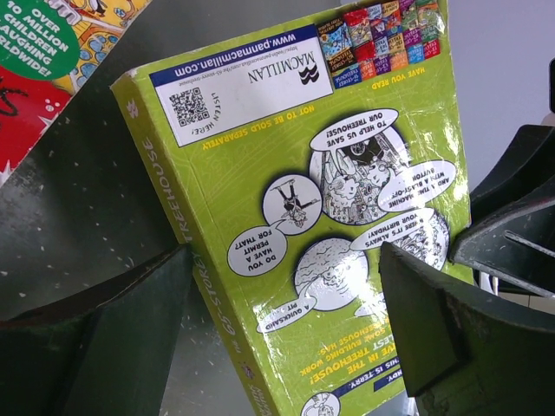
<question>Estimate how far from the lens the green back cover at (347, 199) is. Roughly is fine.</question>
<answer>154 millimetres.</answer>
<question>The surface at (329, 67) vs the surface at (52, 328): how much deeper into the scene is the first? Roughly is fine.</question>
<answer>79 millimetres.</answer>
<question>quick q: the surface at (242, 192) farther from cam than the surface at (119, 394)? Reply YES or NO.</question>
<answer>YES.</answer>
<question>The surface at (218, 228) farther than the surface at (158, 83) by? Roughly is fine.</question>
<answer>21 millimetres.</answer>
